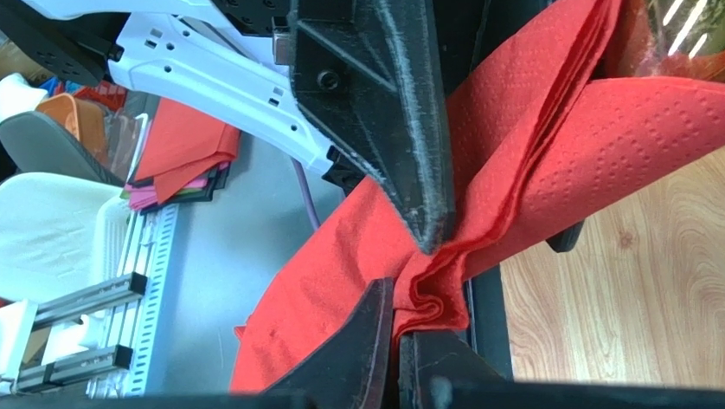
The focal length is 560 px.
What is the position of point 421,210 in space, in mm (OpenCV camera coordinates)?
(13, 2, 123)

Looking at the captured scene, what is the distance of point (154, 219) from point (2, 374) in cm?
33.5

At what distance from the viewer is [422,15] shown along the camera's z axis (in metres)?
0.124

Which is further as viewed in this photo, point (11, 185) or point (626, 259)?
point (11, 185)

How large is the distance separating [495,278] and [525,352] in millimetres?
78

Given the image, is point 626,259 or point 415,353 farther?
point 626,259

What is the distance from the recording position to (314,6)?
157 mm

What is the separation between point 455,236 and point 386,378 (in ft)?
0.152

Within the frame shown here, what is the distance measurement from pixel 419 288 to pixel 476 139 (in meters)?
0.040

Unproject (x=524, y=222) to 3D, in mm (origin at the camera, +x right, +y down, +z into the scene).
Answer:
(36, 4, 122)

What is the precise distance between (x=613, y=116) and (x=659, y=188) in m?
0.418

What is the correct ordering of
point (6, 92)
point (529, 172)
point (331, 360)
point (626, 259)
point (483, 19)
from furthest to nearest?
point (6, 92)
point (626, 259)
point (483, 19)
point (529, 172)
point (331, 360)

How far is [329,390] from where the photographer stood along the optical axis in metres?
0.078

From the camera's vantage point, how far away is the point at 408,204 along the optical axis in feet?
0.425

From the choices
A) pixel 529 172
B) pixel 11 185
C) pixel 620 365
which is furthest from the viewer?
pixel 11 185

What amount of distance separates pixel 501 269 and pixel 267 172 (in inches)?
15.62

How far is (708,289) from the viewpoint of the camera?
41.0cm

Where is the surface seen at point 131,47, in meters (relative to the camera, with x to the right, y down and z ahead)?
(-0.181, -0.123, 0.454)

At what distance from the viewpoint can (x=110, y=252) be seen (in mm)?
1452

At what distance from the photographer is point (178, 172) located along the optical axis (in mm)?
885

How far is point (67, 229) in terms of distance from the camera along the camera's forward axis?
1452 mm

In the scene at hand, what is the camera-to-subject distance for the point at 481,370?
85mm

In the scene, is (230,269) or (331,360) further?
(230,269)
